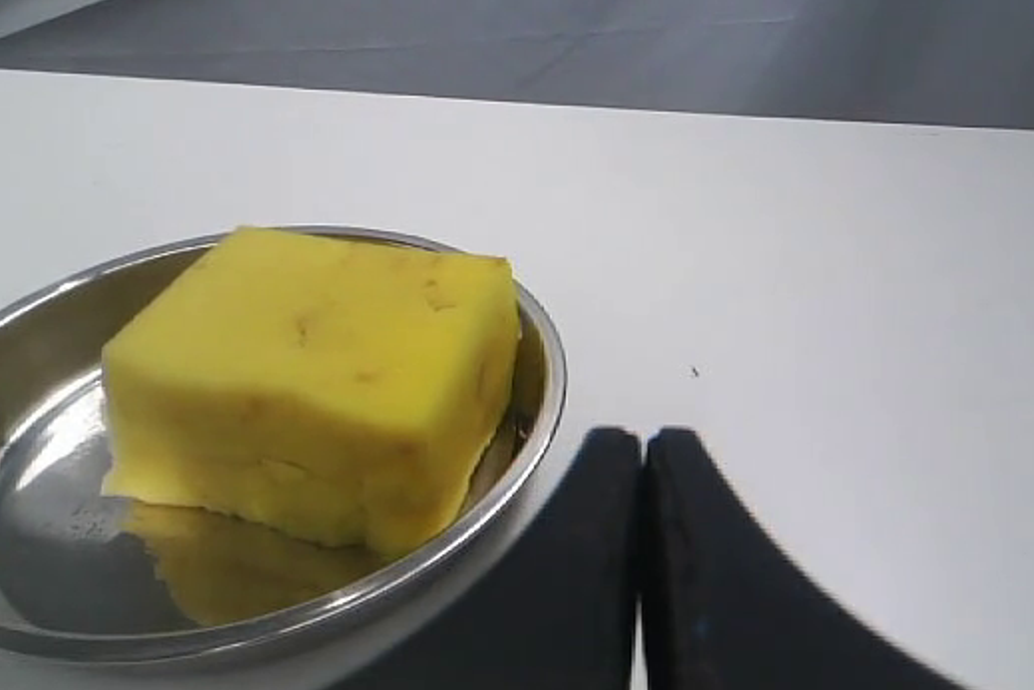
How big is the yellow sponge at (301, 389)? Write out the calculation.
Real size ≈ 13.7 cm
Edge pixels: (101, 363), (500, 415)
Size in pixels = √((500 - 101)² + (415 - 363)²) = 402 px
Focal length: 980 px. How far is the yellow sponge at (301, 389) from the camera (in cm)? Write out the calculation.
Depth = focal length × real size / size in pixels = 980 × 13.7 / 402 = 33.4 cm
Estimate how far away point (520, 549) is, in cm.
8.6
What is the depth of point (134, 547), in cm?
34.8
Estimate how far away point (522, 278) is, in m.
0.50
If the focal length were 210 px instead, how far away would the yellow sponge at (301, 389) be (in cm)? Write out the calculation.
Depth = focal length × real size / size in pixels = 210 × 13.7 / 402 = 7.2 cm
